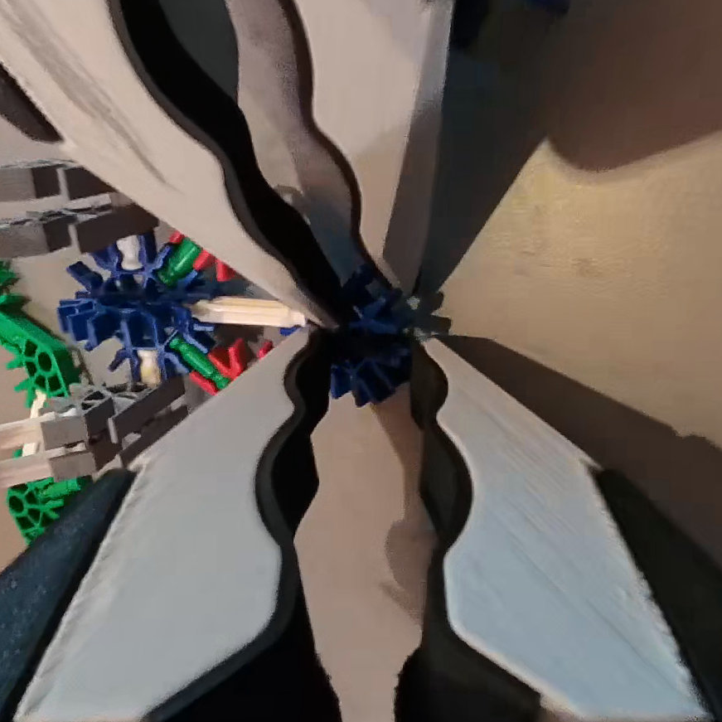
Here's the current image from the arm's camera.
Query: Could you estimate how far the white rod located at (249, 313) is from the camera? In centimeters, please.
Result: approximately 16 cm
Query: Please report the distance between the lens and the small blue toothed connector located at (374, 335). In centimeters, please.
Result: approximately 15 cm
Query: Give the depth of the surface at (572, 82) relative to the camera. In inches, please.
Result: approximately 5 in
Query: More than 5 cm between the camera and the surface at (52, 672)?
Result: yep
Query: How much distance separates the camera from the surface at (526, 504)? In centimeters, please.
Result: approximately 9 cm
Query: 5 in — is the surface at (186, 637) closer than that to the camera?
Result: yep
